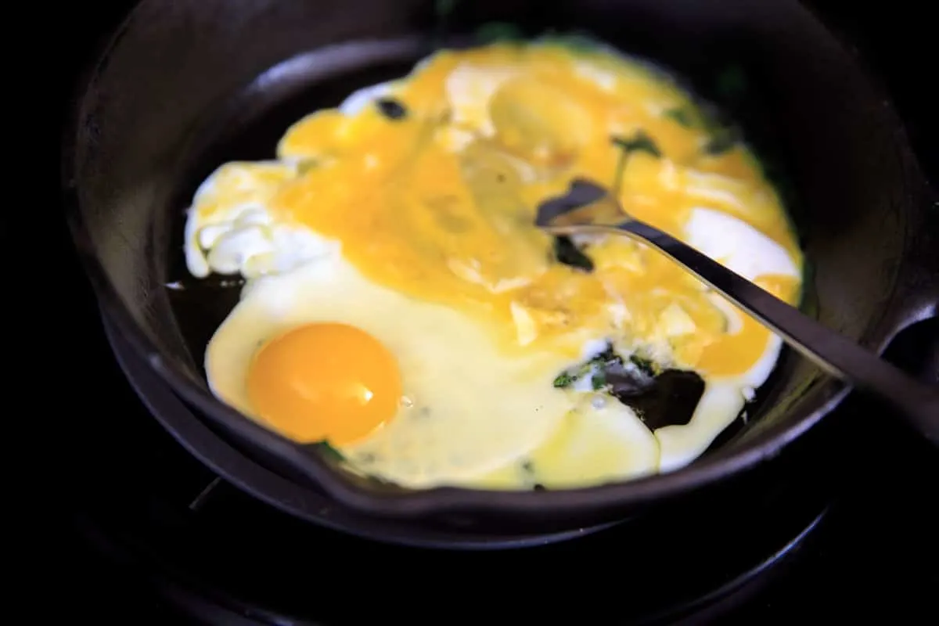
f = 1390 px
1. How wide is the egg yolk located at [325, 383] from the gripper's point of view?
Roughly 4 cm.
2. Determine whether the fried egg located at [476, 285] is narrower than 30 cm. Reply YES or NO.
YES.
